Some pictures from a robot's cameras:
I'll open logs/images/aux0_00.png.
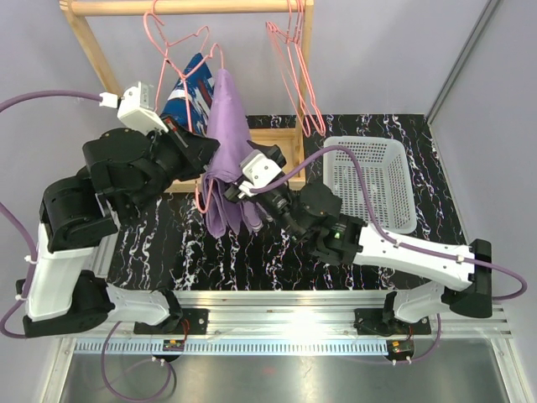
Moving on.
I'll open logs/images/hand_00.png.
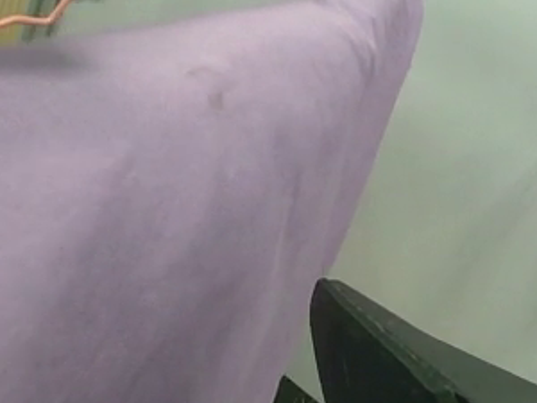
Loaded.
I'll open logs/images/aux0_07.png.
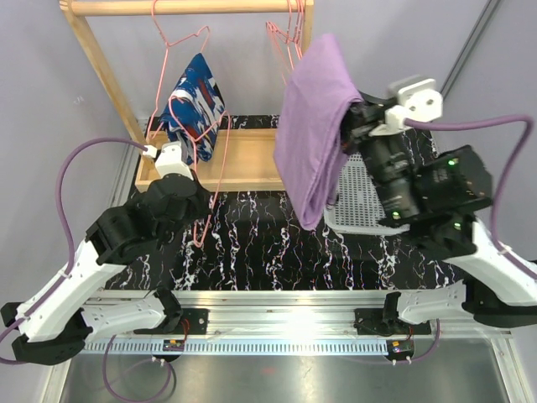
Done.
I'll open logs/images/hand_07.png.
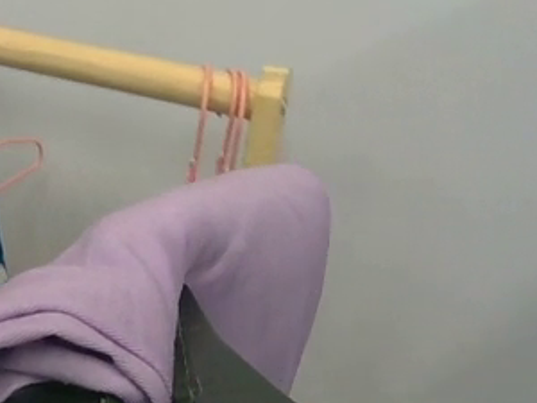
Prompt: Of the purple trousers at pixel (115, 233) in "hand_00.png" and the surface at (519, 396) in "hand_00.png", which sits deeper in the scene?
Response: The purple trousers at pixel (115, 233) in "hand_00.png"

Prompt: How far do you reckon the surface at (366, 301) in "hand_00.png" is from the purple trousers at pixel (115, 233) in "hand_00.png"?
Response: 4.9 centimeters

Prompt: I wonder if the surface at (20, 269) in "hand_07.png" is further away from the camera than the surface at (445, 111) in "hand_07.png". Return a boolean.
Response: True

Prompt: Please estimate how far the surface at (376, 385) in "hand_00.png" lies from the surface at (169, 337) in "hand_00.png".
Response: 4.2 centimeters

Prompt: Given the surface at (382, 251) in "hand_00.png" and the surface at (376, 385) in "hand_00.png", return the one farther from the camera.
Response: The surface at (382, 251) in "hand_00.png"

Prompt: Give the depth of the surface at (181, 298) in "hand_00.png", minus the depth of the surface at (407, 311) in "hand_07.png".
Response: -66.0 centimeters

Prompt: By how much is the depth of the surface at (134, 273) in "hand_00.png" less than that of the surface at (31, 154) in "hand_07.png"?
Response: 68.8 centimeters

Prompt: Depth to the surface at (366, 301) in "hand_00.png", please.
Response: 13.2 centimeters

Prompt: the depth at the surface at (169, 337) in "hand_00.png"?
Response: 13.2 centimeters

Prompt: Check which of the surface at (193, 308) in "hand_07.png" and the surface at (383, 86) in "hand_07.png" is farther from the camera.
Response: The surface at (383, 86) in "hand_07.png"

